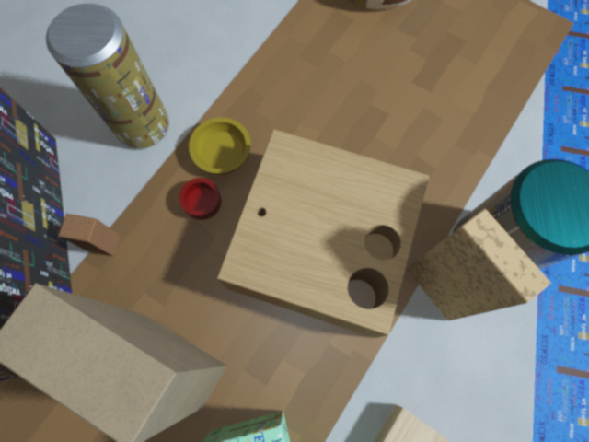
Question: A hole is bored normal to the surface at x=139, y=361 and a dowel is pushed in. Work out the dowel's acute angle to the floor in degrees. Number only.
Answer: 90

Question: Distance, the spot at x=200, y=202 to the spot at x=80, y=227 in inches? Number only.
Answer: 4

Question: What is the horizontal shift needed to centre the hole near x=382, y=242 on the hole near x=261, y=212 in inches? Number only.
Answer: 4

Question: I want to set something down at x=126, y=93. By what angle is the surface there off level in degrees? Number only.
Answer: 90

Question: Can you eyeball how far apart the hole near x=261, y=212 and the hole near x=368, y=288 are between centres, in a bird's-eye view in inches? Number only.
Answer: 4

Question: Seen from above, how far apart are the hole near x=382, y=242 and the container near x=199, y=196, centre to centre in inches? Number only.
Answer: 6

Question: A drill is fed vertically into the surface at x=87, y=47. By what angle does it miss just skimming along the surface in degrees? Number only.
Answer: 90

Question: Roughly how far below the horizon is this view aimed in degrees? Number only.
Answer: 73

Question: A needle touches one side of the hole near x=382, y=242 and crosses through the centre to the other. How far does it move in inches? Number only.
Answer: 1

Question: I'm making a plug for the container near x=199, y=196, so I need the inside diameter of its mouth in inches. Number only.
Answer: 1

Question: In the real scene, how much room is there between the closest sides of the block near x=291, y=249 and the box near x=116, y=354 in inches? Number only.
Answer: 2

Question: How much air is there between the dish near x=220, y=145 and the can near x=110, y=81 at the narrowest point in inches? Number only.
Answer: 1

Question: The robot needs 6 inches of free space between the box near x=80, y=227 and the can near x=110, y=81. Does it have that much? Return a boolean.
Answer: False

